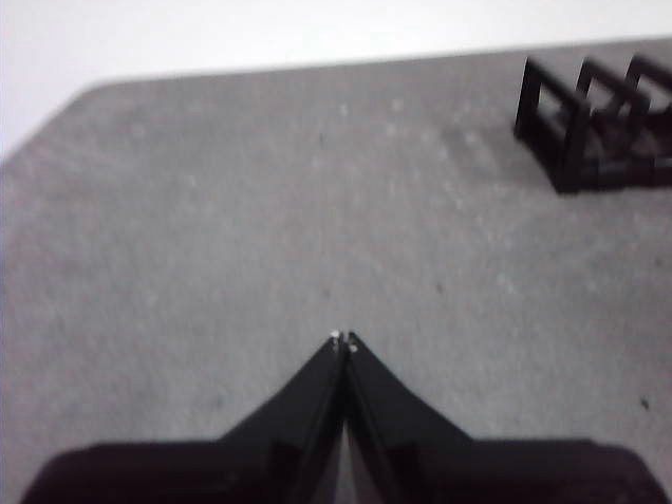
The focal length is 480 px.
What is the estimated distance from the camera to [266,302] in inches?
12.07

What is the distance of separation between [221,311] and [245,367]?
0.166ft

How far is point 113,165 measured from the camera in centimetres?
47.6

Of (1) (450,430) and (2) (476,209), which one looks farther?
(2) (476,209)

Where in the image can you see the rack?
(595, 125)

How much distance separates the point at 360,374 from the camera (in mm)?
104

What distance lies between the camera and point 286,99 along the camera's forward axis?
1.948 feet

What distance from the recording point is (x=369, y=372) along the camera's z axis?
0.105m

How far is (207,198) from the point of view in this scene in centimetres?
41.6

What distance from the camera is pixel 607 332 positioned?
27.1 centimetres

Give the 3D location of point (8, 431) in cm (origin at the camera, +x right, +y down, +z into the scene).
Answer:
(-16.5, 9.1, 24.5)

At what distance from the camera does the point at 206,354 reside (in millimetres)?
276

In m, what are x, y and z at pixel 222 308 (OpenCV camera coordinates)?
(-0.072, 0.036, 0.306)

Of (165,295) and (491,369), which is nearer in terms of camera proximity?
(491,369)

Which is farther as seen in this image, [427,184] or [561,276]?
[427,184]

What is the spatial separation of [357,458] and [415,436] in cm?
3.5

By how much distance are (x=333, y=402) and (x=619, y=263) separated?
11.19 inches

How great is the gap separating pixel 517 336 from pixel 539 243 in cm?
9.5
